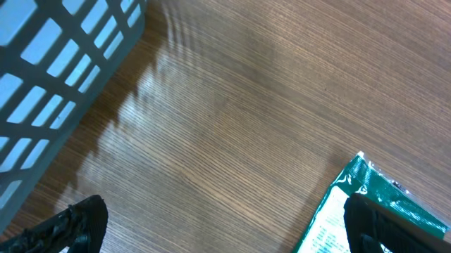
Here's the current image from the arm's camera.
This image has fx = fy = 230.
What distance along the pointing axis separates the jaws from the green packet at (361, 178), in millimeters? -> Around 128 millimeters forward.
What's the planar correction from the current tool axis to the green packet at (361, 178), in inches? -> Go 5.8 inches to the right and 3.5 inches down.
